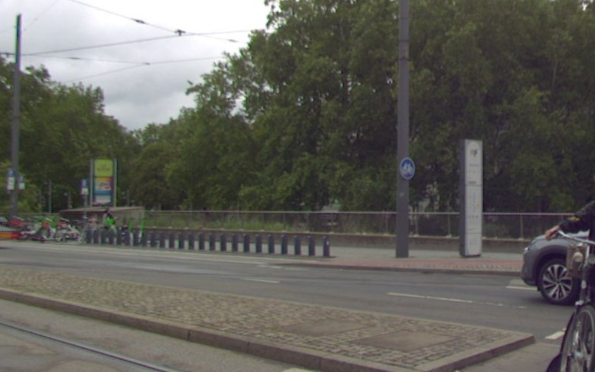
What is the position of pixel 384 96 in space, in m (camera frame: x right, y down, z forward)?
(6.99, -6.96, 59.50)

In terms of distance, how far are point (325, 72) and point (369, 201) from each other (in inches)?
571

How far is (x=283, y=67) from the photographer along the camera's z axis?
67.5 m

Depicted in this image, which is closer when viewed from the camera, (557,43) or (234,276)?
(234,276)

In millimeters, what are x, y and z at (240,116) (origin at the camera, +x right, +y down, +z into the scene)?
(-5035, -6376, 72821)

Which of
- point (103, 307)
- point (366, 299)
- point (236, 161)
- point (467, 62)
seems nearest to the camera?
point (103, 307)

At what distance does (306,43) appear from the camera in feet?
222

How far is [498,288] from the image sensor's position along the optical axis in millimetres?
13188

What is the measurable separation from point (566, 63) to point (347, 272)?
4144 cm

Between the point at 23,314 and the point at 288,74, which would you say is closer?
the point at 23,314

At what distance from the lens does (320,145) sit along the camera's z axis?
67.5m

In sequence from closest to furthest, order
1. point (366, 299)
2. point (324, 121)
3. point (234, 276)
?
point (366, 299) < point (234, 276) < point (324, 121)

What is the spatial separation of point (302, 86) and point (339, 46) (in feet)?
24.6

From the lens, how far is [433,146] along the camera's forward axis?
53.5m

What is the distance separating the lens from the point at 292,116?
211 feet

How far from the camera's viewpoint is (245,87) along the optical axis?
7486 centimetres

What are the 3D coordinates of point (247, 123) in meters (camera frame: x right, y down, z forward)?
(-4.81, -6.17, 79.04)

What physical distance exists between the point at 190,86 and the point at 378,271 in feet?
196

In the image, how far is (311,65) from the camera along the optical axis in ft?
203

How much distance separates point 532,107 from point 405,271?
36.7 meters

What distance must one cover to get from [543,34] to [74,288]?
51981 millimetres

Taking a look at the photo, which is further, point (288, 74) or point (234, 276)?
point (288, 74)

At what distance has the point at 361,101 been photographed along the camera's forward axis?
194 ft
